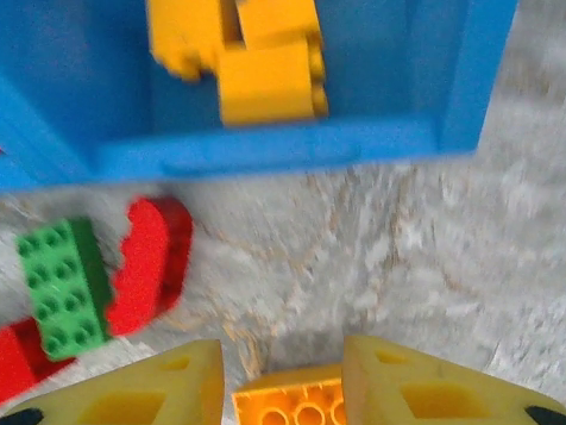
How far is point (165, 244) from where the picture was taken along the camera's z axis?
20.2 cm

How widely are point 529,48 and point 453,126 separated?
0.281ft

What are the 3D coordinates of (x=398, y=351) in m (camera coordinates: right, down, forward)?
(0.020, 0.025, 0.084)

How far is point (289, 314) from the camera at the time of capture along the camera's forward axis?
226 mm

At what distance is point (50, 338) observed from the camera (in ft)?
0.733

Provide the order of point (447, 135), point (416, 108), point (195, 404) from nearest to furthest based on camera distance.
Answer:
point (195, 404), point (447, 135), point (416, 108)

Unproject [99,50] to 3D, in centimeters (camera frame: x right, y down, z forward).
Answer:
(-7.4, -6.5, 18.3)

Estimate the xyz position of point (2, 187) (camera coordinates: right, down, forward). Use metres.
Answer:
(-0.116, -0.010, 0.189)

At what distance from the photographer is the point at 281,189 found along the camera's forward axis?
0.735 feet

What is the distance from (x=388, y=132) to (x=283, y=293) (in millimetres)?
101

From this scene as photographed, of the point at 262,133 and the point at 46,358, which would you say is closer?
the point at 262,133

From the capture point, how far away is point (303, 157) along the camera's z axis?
0.552 ft

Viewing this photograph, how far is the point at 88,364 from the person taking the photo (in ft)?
0.805

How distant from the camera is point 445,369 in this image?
7.6 centimetres

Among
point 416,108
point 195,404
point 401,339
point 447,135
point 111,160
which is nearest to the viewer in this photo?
point 195,404

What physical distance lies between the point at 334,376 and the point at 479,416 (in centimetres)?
14.5

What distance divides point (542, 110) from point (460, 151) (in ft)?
0.233

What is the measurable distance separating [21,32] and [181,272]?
0.126 metres

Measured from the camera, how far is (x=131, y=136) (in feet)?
0.673

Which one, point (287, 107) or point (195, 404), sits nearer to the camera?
point (195, 404)

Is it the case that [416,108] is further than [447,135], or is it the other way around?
[416,108]

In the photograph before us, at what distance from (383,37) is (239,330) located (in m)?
0.155

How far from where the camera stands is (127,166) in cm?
17.7
